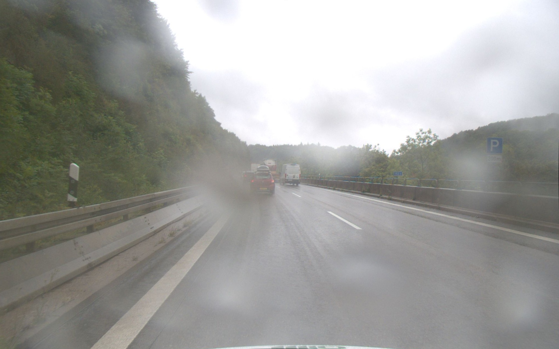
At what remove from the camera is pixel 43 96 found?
16069mm

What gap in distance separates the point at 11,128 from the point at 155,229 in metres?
3.91

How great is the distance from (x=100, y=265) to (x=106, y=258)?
369 millimetres

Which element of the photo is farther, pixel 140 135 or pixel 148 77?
pixel 148 77

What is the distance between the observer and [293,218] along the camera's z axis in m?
15.8

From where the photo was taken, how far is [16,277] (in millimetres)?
5172

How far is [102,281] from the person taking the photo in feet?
20.5

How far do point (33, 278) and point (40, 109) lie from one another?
11.2m

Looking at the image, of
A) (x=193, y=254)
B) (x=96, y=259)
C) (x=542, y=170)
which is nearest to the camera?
(x=96, y=259)

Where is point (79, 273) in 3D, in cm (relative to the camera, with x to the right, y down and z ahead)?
(-304, 144, 699)

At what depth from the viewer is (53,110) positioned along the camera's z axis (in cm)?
1572

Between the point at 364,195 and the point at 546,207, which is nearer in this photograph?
the point at 546,207

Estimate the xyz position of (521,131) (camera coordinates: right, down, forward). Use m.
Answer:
(8.90, -1.46, 17.61)

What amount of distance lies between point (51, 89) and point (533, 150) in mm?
18925

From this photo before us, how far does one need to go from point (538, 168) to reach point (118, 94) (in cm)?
2614

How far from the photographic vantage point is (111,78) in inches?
1311

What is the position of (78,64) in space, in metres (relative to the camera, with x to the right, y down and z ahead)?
(-10.18, -5.07, 23.25)

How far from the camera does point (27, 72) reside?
15.8 m

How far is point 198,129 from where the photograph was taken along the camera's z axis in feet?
210

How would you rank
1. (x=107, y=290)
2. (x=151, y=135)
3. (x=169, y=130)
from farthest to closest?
(x=169, y=130)
(x=151, y=135)
(x=107, y=290)

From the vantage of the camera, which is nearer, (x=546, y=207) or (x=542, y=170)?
(x=546, y=207)

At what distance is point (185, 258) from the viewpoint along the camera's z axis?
8.46m

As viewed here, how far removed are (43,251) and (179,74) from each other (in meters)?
72.8
